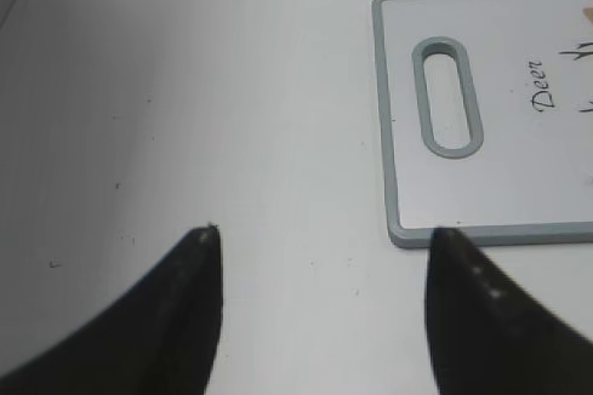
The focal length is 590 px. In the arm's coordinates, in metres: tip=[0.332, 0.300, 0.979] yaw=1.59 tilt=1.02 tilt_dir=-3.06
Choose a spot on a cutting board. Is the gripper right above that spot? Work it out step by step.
Cutting board: pixel (501, 119)
Where the gripper would land: below the picture
Gap right in the picture ≈ 0.103 m
Gap up in the picture ≈ 0.191 m
Picture right, in the arm's axes = (cos(yaw), sin(yaw)) = (cos(1.59), sin(1.59)) = (-0.019, 1.000)
Picture up, in the arm's axes = (-sin(yaw), cos(yaw)) = (-1.000, -0.019)
Move = gap right · picture right + gap up · picture up = 0.103 · (-0.019, 1.000) + 0.191 · (-1.000, -0.019) = (-0.193, 0.099) m
New position = tip + move = (0.332, 0.300) + (-0.193, 0.099) = (0.139, 0.399) m
Distance to move = √((-0.193)² + 0.099²) = 0.217 m
Lined up (within 0.02 m)? 0.217 ≥ 0.02, so no
